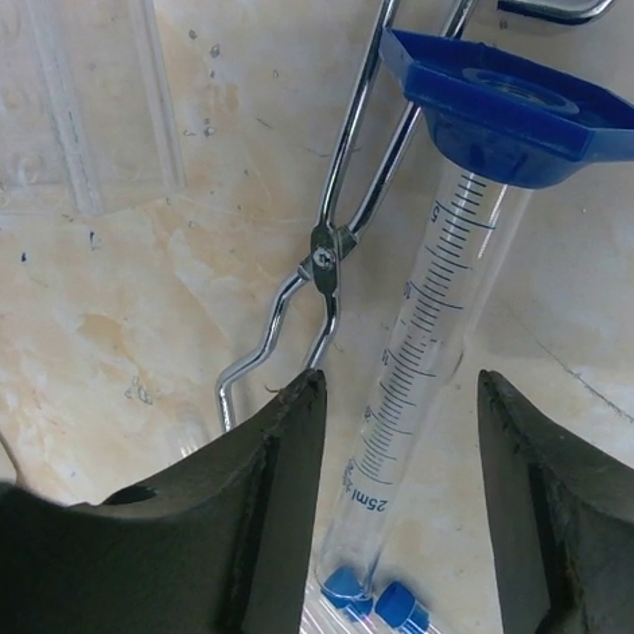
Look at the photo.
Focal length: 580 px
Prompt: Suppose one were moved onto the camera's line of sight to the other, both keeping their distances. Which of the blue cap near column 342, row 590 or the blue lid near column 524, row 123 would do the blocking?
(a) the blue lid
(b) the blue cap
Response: a

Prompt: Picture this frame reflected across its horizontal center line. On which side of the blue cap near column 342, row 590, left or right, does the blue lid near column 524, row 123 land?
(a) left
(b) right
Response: b

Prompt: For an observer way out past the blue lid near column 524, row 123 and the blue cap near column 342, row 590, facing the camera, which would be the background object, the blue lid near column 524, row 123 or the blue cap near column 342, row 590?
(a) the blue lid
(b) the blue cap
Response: a

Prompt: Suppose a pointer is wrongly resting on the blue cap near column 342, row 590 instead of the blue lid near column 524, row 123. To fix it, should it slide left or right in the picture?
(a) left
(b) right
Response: b

